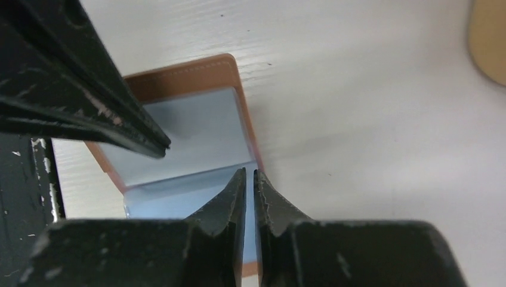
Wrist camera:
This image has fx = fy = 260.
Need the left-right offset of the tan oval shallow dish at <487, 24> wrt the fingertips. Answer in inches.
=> right by 5.9in
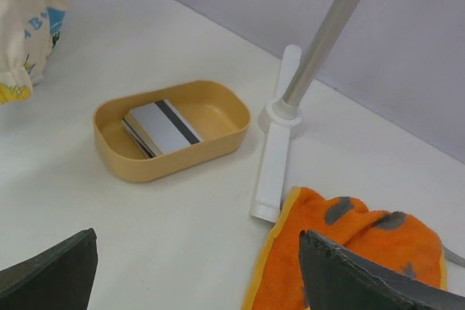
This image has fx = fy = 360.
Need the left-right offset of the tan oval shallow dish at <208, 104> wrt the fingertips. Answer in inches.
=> right by 0.5in
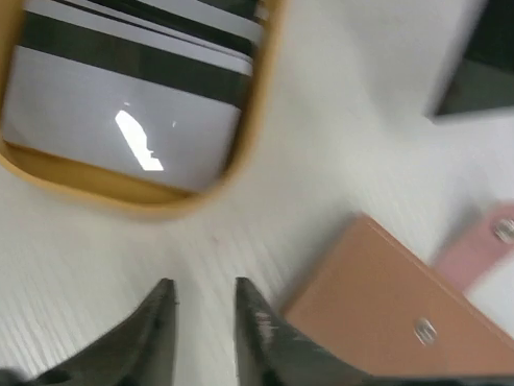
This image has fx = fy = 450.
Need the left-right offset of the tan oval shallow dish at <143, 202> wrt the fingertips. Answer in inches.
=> left by 1.0in
